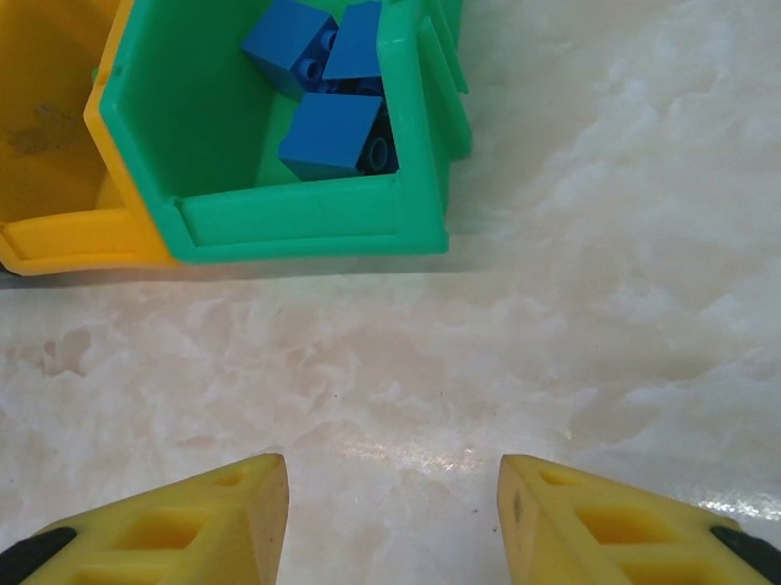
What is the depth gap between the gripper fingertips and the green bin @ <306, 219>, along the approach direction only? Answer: It's 3.9 inches.
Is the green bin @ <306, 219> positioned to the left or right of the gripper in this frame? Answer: Left, judging by the image.
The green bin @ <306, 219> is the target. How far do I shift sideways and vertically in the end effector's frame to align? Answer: You'd move 1.2 inches left and 0.9 inches up.
